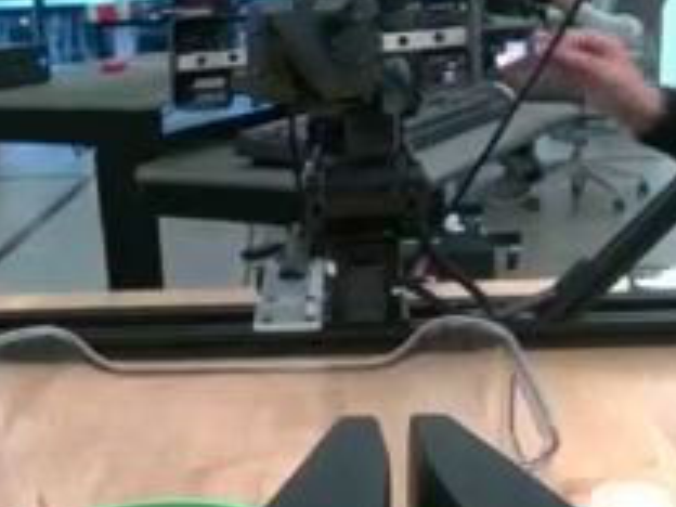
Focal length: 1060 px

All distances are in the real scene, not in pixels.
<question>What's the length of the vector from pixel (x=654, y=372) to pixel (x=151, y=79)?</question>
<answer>About 87.8cm</answer>
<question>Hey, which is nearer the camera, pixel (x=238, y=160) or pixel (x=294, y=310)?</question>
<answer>Pixel (x=294, y=310)</answer>
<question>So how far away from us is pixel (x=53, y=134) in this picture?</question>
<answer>About 124.9cm</answer>
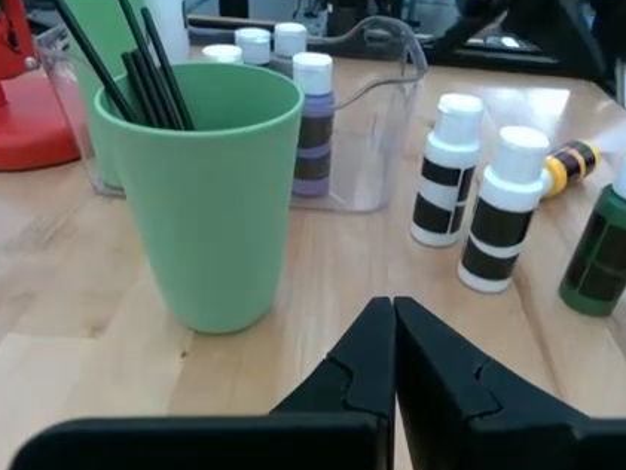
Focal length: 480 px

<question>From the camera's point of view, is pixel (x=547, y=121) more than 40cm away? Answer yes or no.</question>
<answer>Yes</answer>
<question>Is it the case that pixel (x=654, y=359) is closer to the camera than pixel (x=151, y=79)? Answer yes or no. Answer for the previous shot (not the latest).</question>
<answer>Yes</answer>
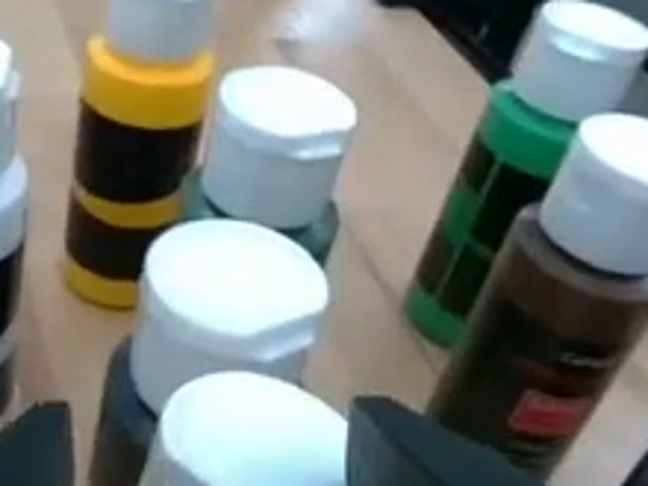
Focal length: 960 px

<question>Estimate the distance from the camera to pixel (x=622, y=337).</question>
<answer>About 21.2cm</answer>
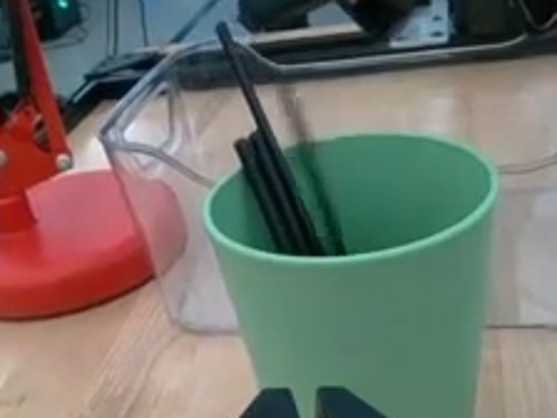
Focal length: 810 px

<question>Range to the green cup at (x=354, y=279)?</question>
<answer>About 20.8cm</answer>
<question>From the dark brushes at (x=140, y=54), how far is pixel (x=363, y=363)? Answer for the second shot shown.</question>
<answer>About 20.1cm</answer>
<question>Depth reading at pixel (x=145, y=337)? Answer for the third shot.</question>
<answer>About 13.8cm</answer>
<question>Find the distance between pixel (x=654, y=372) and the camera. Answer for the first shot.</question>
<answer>About 72.3cm</answer>
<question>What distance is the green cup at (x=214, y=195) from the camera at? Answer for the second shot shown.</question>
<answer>About 20.0cm</answer>
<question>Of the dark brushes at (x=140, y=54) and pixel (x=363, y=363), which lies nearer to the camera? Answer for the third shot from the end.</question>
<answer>Pixel (x=363, y=363)</answer>
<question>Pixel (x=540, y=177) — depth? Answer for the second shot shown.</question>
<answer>About 25.4cm</answer>
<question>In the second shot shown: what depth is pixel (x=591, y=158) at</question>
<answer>About 39.8cm</answer>
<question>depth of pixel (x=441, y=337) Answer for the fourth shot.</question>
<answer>About 22.5cm</answer>
